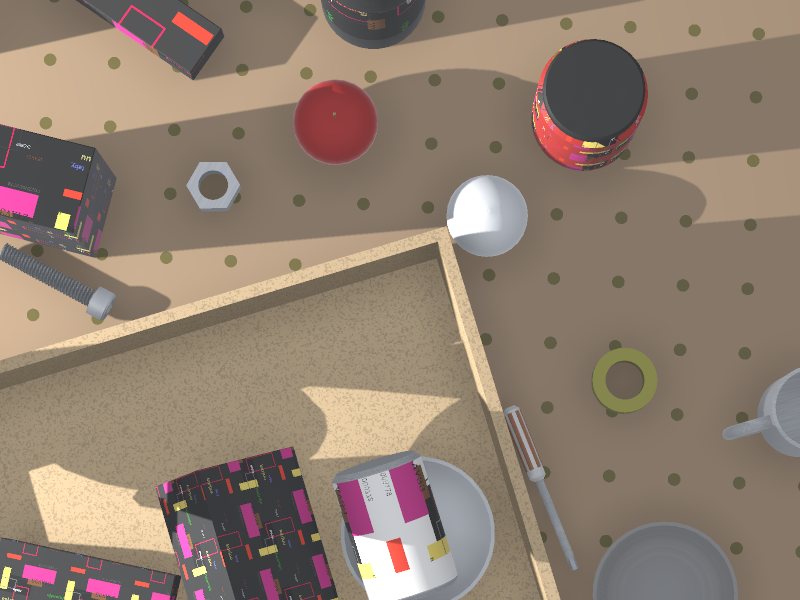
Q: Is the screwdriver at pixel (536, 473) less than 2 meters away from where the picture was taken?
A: no
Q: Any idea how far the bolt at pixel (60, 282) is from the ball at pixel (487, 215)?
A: roughly 0.36 meters
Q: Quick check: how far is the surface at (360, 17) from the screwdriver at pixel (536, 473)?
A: roughly 0.40 meters
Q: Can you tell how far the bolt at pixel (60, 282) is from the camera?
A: roughly 2.47 meters
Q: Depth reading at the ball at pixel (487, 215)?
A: roughly 2.43 meters
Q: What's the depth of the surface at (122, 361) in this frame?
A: roughly 2.48 meters
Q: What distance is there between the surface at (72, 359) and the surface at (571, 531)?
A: roughly 0.43 meters
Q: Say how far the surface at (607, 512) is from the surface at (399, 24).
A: roughly 0.43 meters
